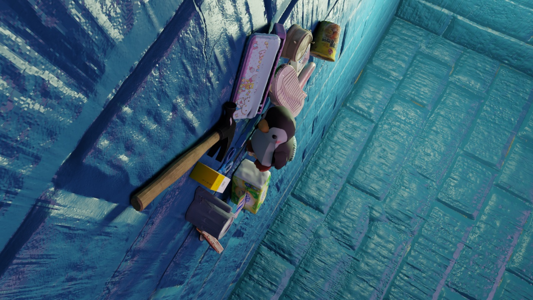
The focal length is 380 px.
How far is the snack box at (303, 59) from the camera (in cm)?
114.4
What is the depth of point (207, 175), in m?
0.90
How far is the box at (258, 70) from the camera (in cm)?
85.8
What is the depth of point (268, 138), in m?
1.00
